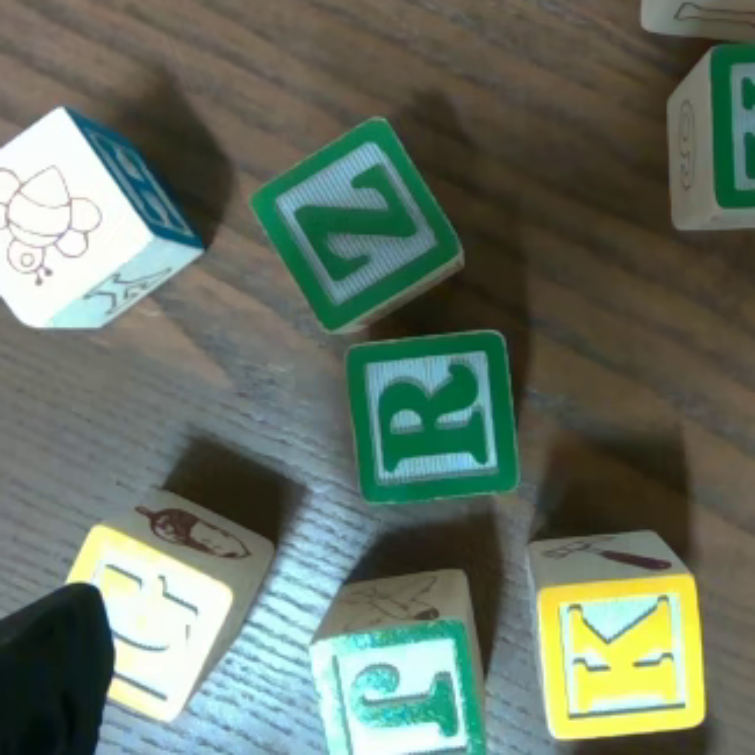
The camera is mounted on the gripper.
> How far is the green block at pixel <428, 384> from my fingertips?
Around 5.3 cm.
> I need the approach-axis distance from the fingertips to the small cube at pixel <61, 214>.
Around 6.4 cm.
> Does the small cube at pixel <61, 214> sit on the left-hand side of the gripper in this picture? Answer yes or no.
Yes.
